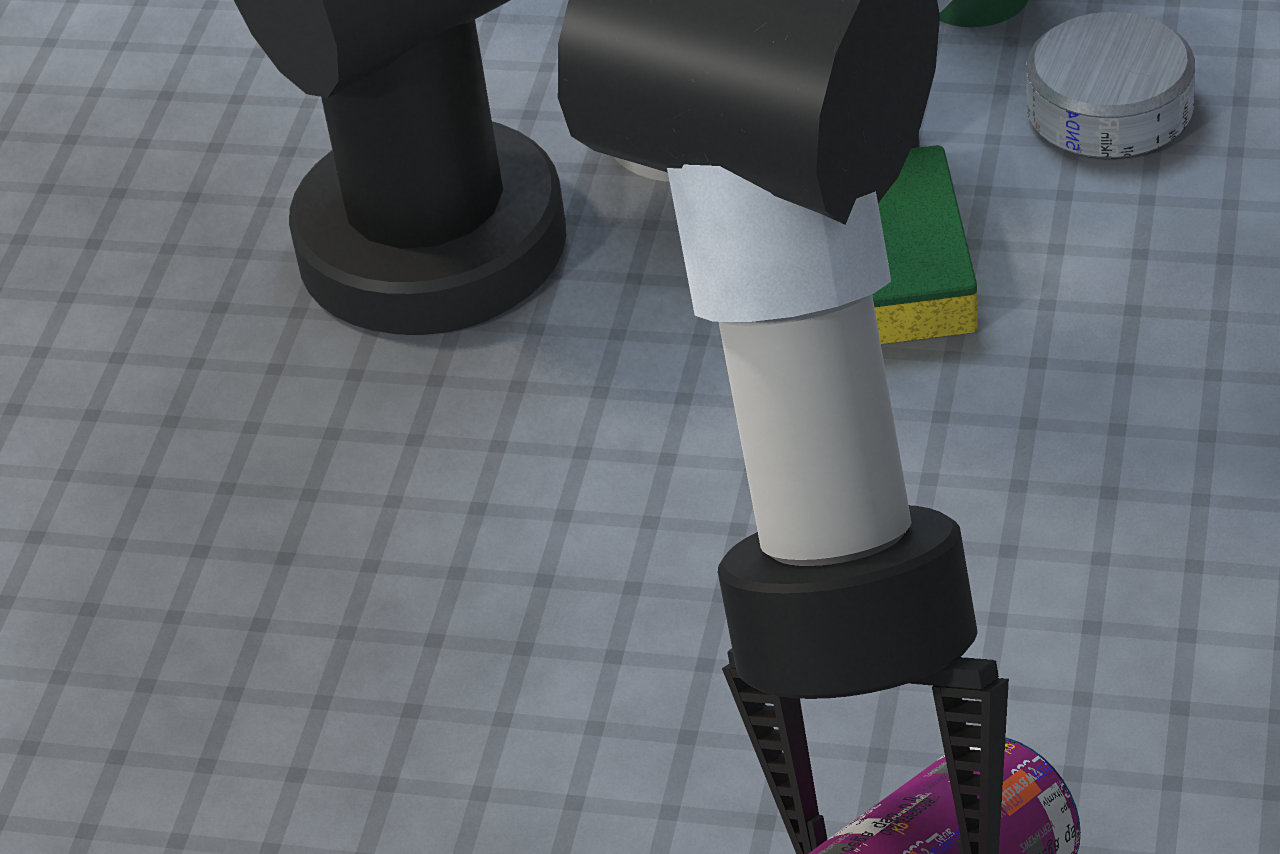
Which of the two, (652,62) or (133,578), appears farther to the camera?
(133,578)

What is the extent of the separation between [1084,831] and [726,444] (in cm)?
27.8

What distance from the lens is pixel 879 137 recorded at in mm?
861

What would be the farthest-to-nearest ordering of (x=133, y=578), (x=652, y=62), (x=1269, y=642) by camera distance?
(x=133, y=578), (x=1269, y=642), (x=652, y=62)

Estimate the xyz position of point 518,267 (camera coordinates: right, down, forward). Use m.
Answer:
(-0.059, -0.078, 1.496)

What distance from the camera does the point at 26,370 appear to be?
4.969 ft

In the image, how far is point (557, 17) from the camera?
168.1 centimetres

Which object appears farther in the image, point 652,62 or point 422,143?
point 422,143

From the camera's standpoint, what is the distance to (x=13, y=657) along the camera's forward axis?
4.517 ft

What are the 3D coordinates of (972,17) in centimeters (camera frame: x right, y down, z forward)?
(17.8, -21.9, 163.4)

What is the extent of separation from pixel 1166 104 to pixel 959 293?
17.0 cm

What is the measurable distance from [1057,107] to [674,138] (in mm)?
720

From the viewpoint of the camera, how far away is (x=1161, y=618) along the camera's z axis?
4.357 ft

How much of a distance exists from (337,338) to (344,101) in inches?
5.06

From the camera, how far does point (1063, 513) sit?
1.378 m

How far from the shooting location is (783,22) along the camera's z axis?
2.706 feet

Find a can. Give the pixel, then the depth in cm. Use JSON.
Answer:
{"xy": [1110, 85], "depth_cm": 153.7}

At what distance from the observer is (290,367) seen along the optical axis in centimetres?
149.8
